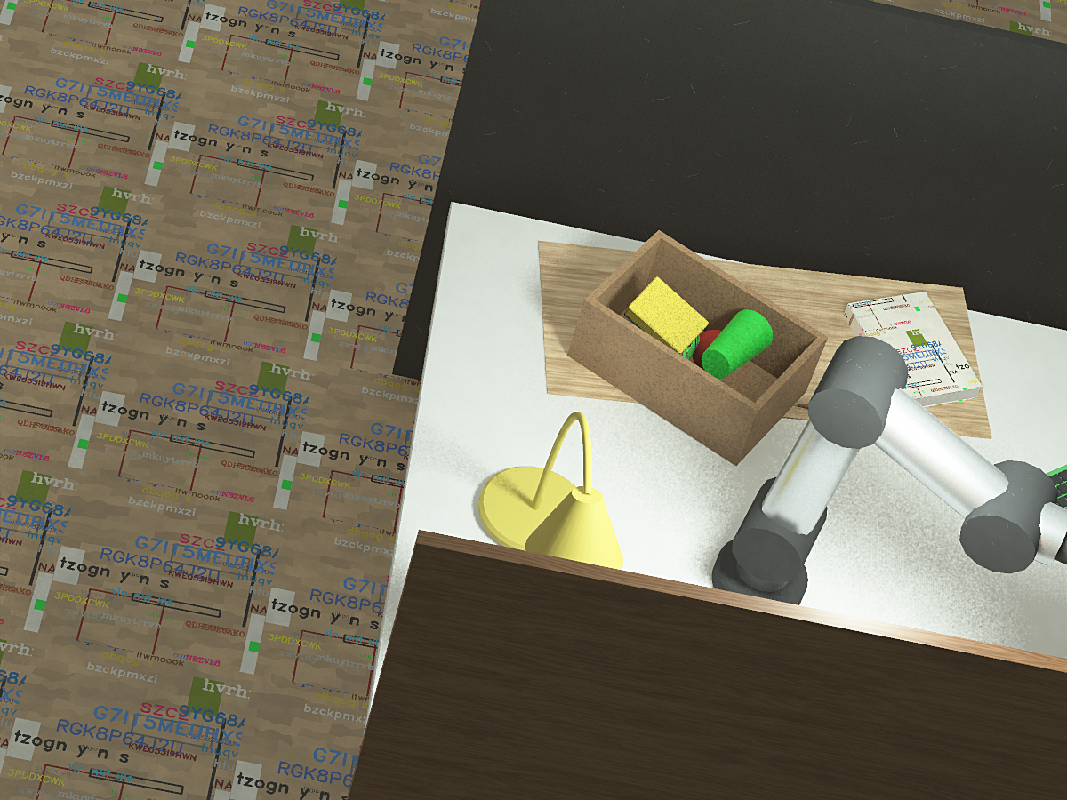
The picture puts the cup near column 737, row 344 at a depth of 4.09 m.
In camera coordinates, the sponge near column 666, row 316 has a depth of 4.10 m.
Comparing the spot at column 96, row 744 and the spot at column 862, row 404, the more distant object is the spot at column 96, row 744.
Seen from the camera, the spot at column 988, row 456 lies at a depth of 4.21 m.
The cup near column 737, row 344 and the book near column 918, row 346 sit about 0.35 m from each other.
